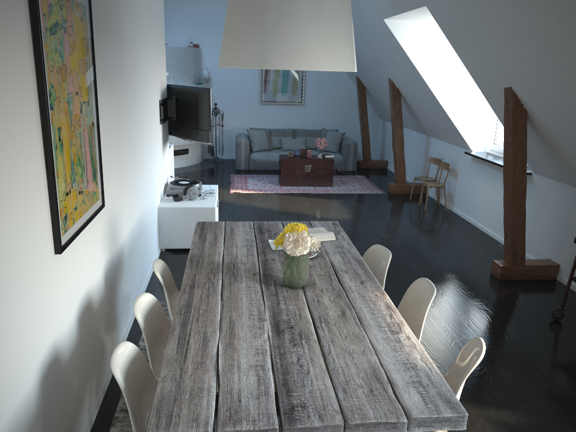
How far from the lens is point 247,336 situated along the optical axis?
2266 mm

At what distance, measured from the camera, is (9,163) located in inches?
70.2

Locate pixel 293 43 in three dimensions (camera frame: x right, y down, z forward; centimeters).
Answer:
(3, -76, 218)

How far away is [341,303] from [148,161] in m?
2.83

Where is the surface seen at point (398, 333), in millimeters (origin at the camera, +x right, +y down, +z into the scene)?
(517, 551, 2334)

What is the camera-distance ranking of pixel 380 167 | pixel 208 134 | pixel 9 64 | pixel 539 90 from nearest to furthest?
pixel 9 64 < pixel 539 90 < pixel 208 134 < pixel 380 167

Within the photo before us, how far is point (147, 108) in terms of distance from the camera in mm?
4664

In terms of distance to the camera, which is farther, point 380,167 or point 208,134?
point 380,167

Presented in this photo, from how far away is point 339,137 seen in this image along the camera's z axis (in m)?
10.3

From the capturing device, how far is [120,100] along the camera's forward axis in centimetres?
353

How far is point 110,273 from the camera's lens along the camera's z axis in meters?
3.25

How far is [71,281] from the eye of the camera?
2469mm

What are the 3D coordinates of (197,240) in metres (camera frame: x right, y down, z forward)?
(-0.64, 0.17, 3.50)

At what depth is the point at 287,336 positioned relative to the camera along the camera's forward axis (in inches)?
89.9

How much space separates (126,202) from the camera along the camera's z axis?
12.3 ft

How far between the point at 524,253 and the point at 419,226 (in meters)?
1.82

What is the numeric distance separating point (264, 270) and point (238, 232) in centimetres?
73

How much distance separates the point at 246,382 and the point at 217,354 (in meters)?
0.26

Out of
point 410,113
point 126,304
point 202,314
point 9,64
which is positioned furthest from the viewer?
point 410,113

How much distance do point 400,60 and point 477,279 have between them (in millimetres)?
3291

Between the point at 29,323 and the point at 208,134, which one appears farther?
the point at 208,134

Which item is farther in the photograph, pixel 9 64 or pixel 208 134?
pixel 208 134

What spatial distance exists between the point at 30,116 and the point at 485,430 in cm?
284
